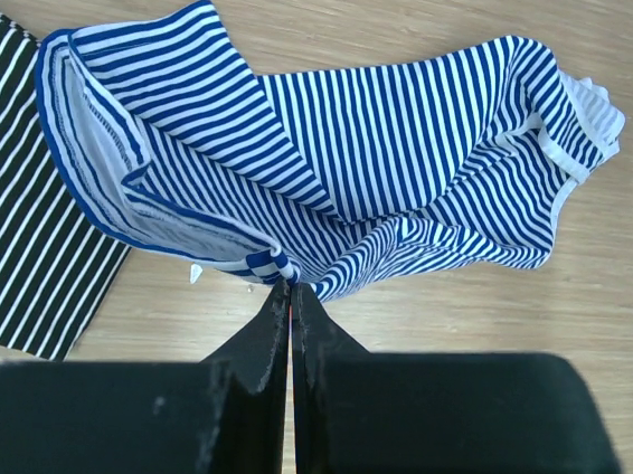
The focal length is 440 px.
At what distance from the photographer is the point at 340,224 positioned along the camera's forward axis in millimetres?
373

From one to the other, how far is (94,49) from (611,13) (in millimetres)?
490

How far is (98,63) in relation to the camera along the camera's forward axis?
1.007 ft

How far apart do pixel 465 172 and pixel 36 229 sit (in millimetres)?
348

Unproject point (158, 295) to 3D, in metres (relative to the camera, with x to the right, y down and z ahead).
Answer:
(-0.126, 0.047, 0.344)

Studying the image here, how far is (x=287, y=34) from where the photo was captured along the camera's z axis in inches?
14.37

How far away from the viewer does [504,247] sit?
0.400m

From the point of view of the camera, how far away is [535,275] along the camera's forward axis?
0.439 metres

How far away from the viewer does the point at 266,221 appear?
0.349 m

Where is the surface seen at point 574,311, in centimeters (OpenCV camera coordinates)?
(26.4, 7.6, 45.4)

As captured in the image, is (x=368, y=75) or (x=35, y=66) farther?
(x=368, y=75)

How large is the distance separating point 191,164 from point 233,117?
0.049 metres

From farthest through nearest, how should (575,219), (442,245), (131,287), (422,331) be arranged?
(575,219), (422,331), (442,245), (131,287)

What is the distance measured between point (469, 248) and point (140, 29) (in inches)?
12.49

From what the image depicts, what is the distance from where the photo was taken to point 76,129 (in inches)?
11.43

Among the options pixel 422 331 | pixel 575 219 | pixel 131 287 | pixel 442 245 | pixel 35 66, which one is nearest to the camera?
pixel 35 66

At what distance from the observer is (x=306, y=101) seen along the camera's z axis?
365 mm

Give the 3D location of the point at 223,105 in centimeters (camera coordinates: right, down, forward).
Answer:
(-7.3, -10.2, 33.8)

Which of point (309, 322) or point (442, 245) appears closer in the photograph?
point (309, 322)

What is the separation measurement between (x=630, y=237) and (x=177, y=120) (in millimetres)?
468

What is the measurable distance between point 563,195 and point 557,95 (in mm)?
92

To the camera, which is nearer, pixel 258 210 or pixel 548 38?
pixel 258 210

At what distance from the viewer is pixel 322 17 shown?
37.2 cm
